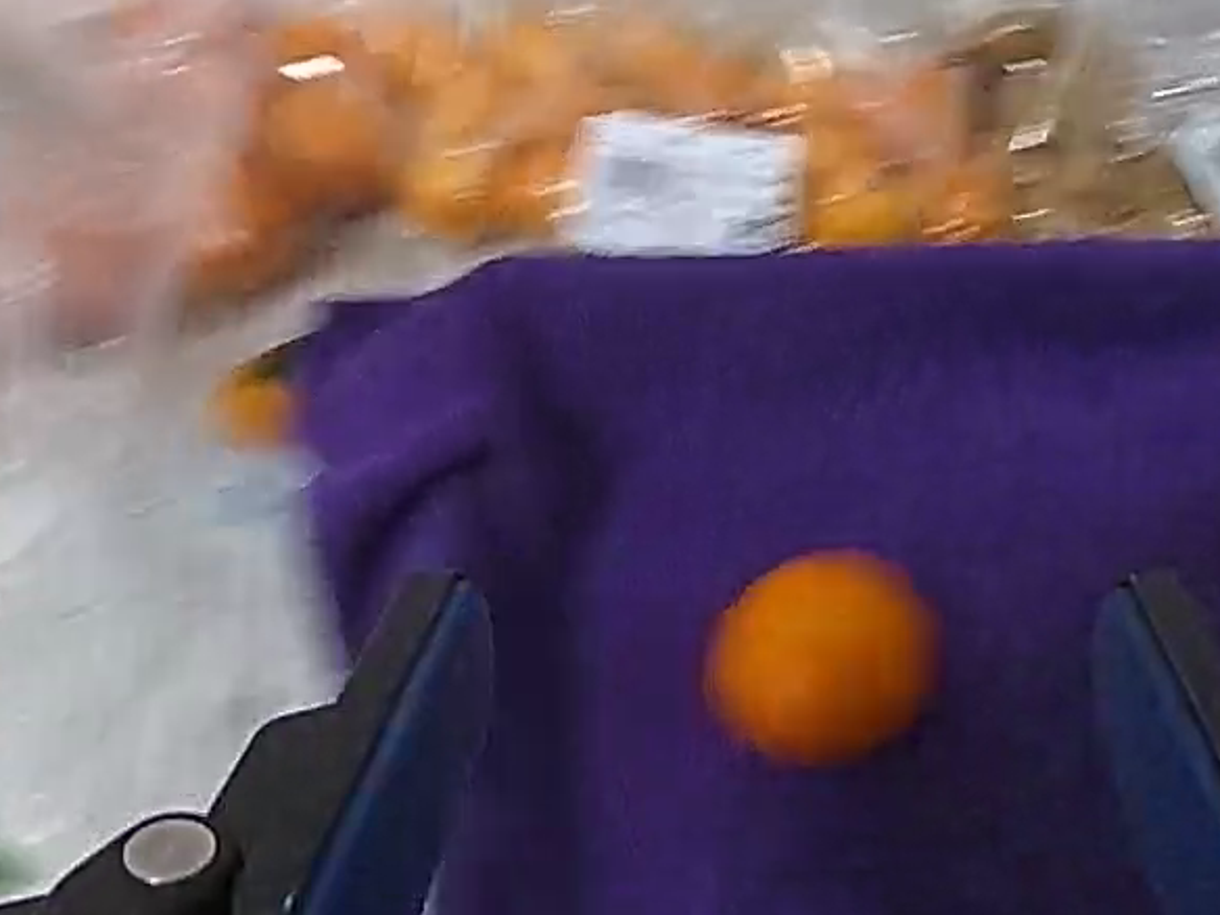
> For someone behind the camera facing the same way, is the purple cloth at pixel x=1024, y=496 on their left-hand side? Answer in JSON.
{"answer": "no"}
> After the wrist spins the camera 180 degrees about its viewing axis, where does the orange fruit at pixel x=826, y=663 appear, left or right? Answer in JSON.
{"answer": "left"}
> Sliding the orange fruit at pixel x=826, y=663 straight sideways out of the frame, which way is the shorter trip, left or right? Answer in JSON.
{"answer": "right"}
